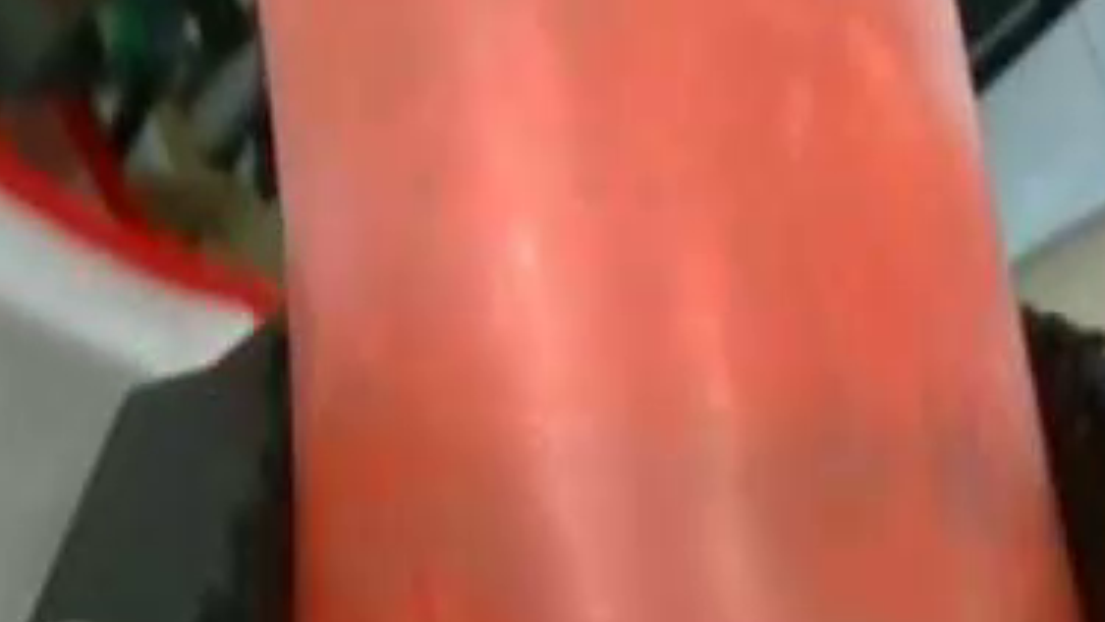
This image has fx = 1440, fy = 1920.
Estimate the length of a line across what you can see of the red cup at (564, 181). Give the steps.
Real size ~ 5.6 cm
Edge pixels: (283, 203), (980, 149)
Apparent size = sqrt((980 - 283)**2 + (203 - 149)**2) = 699 px
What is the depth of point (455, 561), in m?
0.10
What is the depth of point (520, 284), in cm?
10.1
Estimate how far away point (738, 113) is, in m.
0.10
